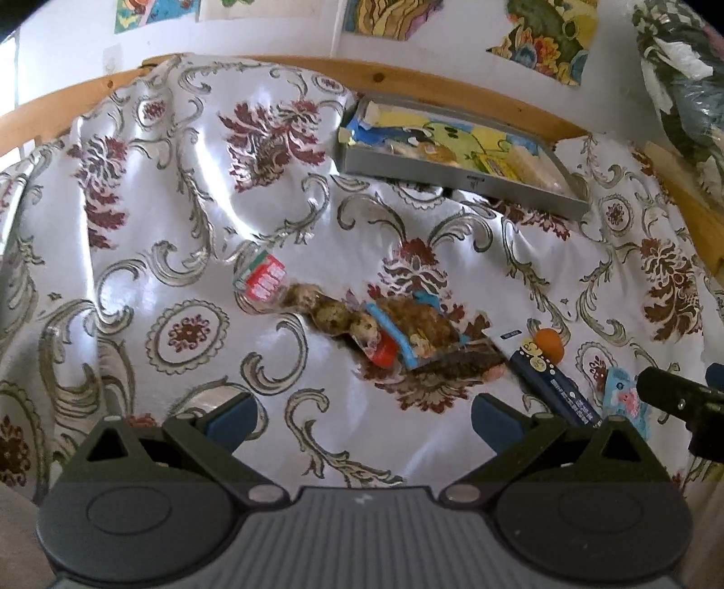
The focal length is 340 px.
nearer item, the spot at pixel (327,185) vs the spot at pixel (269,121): spot at pixel (327,185)
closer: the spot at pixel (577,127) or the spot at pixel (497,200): spot at pixel (497,200)
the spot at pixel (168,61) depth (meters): 0.340
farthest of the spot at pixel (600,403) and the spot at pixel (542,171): spot at pixel (542,171)
